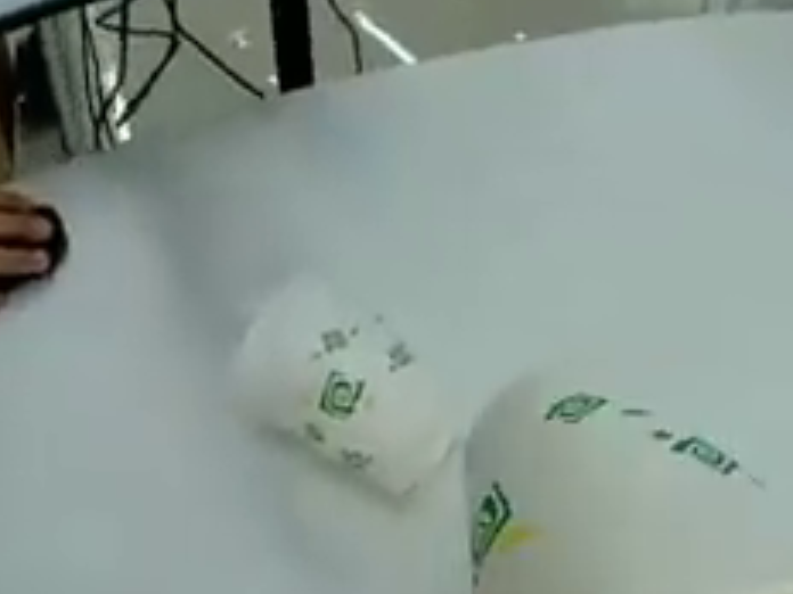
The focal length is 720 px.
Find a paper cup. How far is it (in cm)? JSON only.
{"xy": [329, 377], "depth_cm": 28.3}
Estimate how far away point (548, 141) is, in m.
0.527
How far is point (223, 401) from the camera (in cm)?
33.8
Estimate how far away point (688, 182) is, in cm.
50.6
